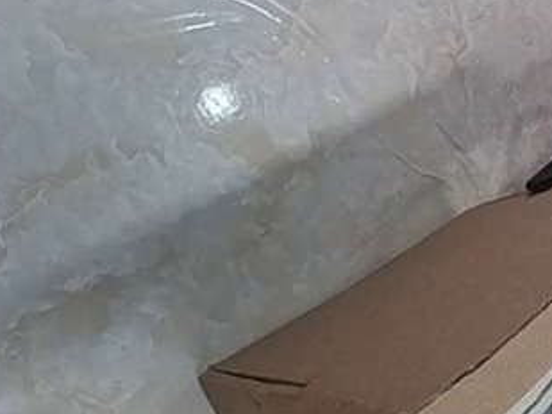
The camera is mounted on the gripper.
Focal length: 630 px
Q: Distance between the spot at pixel <106, 77> and the box at <465, 306> please
Report lengths in cm. Answer in JSON.
A: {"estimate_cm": 17.9}
Q: At what distance from the camera does the box at <465, 306> appear (cm)? Answer in JSON.
A: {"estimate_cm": 21.2}
Q: what is distance of the spot at pixel <336, 227> to the camera
Report lengths in cm. Answer in JSON.
A: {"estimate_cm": 31.3}
Q: Tell me how far it is between the spot at pixel <290, 124> and the spot at pixel <392, 47>. Report lengths in cm. Answer in JSON.
A: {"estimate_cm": 9.6}
